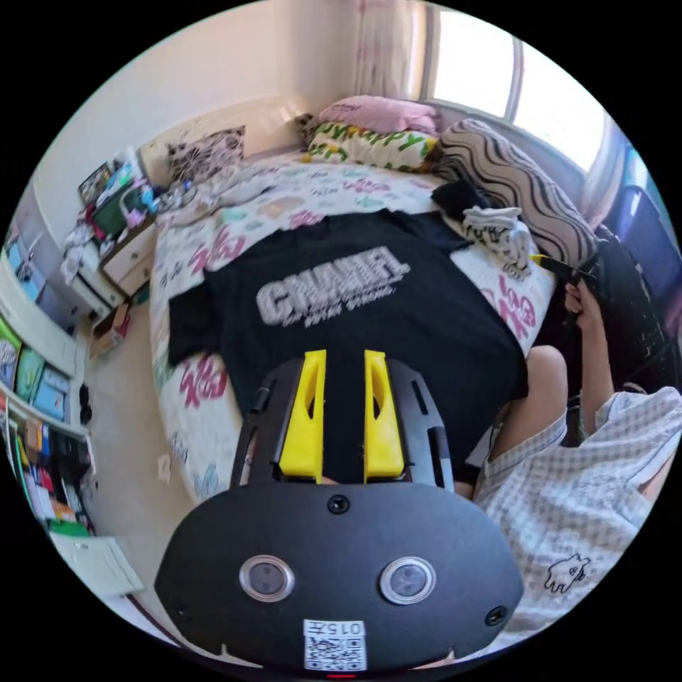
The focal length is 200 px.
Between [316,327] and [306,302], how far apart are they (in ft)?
0.21

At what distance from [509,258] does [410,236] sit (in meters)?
0.35

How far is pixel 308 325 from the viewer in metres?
0.36

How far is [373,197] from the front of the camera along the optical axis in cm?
61.3

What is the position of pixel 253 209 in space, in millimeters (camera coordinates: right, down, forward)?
(-351, -535, 615)

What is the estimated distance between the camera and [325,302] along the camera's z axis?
0.38 metres

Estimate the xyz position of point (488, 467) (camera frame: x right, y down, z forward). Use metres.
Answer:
(0.345, 0.284, 0.348)

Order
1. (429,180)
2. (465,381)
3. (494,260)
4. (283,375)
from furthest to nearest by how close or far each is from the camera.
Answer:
(429,180)
(494,260)
(465,381)
(283,375)

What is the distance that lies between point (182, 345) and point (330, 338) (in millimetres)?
319

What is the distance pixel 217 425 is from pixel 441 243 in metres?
0.67

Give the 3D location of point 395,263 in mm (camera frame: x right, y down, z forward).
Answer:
(120, -196, 432)

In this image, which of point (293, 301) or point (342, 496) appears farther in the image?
point (293, 301)

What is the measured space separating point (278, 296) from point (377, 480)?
0.39 meters

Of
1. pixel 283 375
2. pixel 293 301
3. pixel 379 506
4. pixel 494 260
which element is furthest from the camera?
pixel 494 260

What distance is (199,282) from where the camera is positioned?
1.439 feet

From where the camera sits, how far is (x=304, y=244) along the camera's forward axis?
0.46 m

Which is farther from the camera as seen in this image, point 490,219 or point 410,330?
point 490,219

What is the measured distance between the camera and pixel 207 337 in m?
0.35

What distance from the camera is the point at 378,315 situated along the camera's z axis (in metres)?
0.37

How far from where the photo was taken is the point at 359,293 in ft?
1.28

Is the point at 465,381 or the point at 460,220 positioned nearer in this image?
the point at 465,381

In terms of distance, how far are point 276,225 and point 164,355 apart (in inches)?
19.18

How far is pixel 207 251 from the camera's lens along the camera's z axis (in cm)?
50.0
